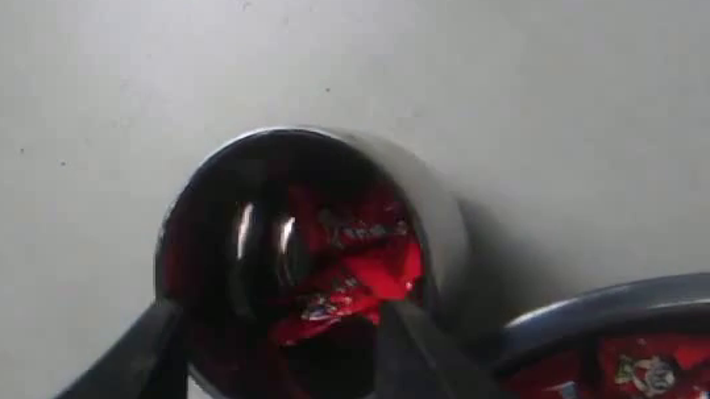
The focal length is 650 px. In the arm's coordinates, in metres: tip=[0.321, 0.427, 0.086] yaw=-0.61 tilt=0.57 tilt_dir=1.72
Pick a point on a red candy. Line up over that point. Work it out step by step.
Red candy: pixel (353, 265)
Going straight down, the gripper lands at: (374, 299)
Offset right in the image ~ -0.007 m
Offset up in the image ~ 0.008 m
Image right, in the arm's axes = (cos(yaw), sin(yaw)) = (cos(-0.61), sin(-0.61)) = (0.820, -0.573)
Image up, in the arm's axes = (-sin(yaw), cos(yaw)) = (0.573, 0.820)
Move = offset right * image right + offset up * image up = -0.007 * (0.820, -0.573) + 0.008 * (0.573, 0.820) = (-0.001, 0.011) m
Goal = tip + move = (0.321, 0.427) + (-0.001, 0.011) = (0.320, 0.438) m
Distance to move = sqrt((-0.001)**2 + 0.011**2) = 0.011 m
Lined up already (within 0.02 m)? 0.011 < 0.02, so yes
